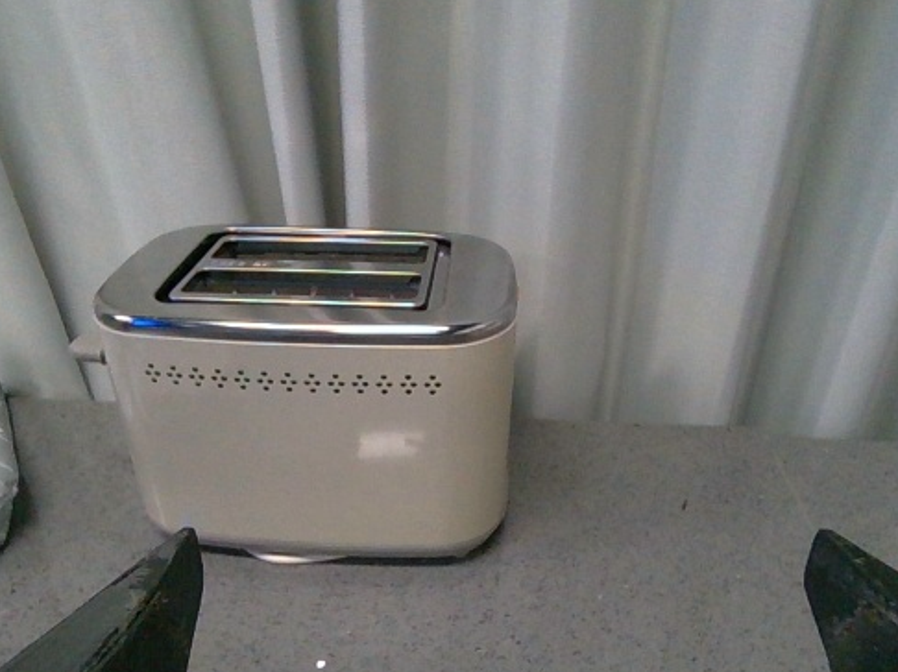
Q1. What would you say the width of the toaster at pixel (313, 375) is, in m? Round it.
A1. About 0.24 meters.

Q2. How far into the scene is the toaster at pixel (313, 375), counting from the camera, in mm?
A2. Approximately 413 millimeters.

